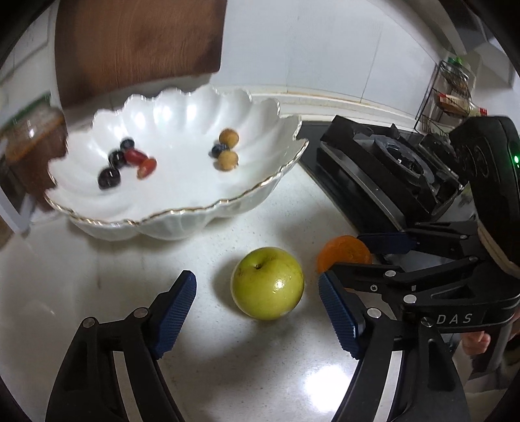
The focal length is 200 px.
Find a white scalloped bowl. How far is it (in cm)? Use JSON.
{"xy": [175, 126], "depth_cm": 26.8}
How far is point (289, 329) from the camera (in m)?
0.130
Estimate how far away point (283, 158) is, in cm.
17.7
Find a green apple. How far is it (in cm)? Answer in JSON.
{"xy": [268, 279], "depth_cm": 10.9}
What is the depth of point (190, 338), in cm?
11.7
